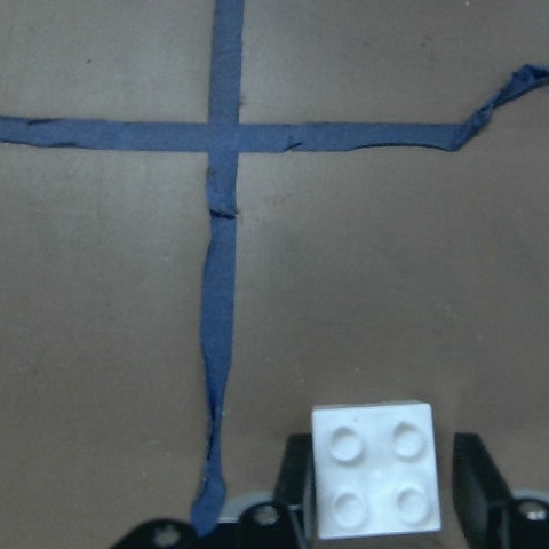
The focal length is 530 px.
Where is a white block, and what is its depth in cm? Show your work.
Location: (373, 448)
Endpoints: (314, 473), (434, 466)
Size in pixels = √((434 - 314)² + (473 - 466)²) = 120 px
Actual size ≈ 3.1 cm
Distance = focal length × actual size / size in pixels = 530 × 3.1 / 120 = 13.7 cm
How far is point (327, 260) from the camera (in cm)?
16.8
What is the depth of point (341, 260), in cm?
16.8
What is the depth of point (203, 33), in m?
0.181
